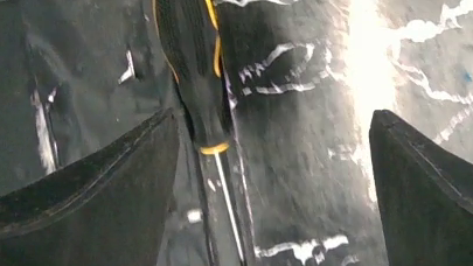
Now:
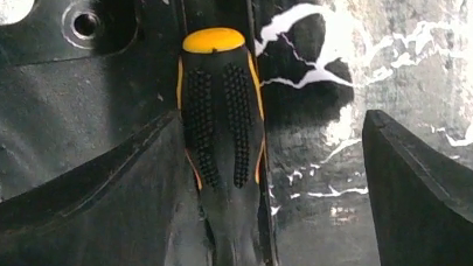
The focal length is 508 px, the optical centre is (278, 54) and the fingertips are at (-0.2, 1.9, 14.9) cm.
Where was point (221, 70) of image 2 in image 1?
out of view
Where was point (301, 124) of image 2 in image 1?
[246, 33]
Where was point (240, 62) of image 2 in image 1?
out of view
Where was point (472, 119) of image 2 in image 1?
[376, 27]
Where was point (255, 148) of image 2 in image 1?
[210, 49]
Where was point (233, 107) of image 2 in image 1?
[191, 19]
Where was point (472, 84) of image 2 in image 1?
[373, 0]
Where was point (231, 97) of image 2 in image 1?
[189, 11]
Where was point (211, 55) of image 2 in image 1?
out of view
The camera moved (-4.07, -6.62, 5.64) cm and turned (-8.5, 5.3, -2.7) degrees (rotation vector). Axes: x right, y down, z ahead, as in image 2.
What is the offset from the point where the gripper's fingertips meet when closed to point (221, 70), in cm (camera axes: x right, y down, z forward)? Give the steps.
Match in image 1: out of view, so can't triangulate
Depth ≈ 14.1 cm
Right of the camera = (x - centre x) × depth / focal length = (221 - 278) × 14.1 / 508 = -1.6 cm
Down from the camera = (y - centre y) × depth / focal length = (70 - 54) × 14.1 / 508 = 0.4 cm
From the fingertips = (right, down, depth) - fingertips = (-1.6, 0.4, 14.1) - (-0.2, 1.9, 14.9) = (-1.4, -1.5, -0.8) cm
Between the fingers? maybe
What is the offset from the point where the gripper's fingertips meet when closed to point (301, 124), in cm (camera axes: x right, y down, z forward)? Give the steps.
Match in image 1: (246, 33)
Lens distortion: small
Corrected for the turn = (246, 33) rotated by (8.5, -5.3, 2.7) degrees = (200, -47)
Parallax in y = -47 - 124 = -171 px
Pixels from centre = -47 - 54 = -101 px
Depth = (focal length × move down - pixels from centre × move ahead) / parallax = (508 × (-6.62) - (-101) × 5.64) / (-171) = (-3362.96 - (-569.64)) / (-171) = -2793.32 / (-171) = 16.3 cm
Right of the camera = (x - centre x) × depth / focal length = (301 - 278) × 16.3 / 508 = 0.7 cm
Down from the camera = (y - centre y) × depth / focal length = (124 - 54) × 16.3 / 508 = 2.2 cm
From the fingertips = (right, down, depth) - fingertips = (0.7, 2.2, 16.3) - (-0.2, 1.9, 14.9) = (0.9, 0.3, 1.4) cm
Between the fingers? maybe
